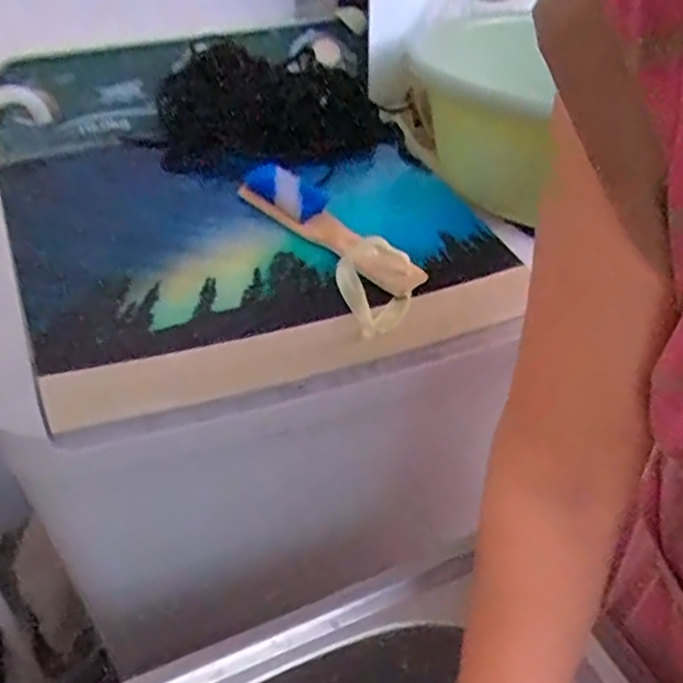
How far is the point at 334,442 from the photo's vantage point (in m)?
0.575

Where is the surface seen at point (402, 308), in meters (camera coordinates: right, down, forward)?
(0.051, -0.027, 0.562)

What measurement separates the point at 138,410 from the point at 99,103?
395 mm

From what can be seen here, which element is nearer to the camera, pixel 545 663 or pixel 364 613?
pixel 545 663

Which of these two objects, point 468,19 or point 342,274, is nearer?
point 342,274

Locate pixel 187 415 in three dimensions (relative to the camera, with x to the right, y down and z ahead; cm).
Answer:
(-11.5, 5.5, 50.5)

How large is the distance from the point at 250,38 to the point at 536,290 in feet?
1.916

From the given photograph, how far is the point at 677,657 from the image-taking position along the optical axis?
0.468 metres

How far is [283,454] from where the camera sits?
56.3 centimetres

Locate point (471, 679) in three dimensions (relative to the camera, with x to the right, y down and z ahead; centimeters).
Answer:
(7.2, 18.7, 37.5)

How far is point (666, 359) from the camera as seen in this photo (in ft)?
0.962

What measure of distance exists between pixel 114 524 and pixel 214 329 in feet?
0.580

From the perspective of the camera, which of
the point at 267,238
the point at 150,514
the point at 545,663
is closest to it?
the point at 545,663

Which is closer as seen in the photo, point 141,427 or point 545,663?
point 545,663

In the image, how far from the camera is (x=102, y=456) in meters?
0.501

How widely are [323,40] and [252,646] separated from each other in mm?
655

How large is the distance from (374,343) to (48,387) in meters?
0.246

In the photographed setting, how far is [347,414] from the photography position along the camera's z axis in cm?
56.4

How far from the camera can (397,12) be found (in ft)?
2.478

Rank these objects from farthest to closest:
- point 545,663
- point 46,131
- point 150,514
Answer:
point 46,131 → point 150,514 → point 545,663

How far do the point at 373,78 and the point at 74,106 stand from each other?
1.080 feet

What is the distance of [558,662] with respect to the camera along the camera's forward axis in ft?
1.230

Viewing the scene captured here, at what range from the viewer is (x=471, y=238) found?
63.8 centimetres
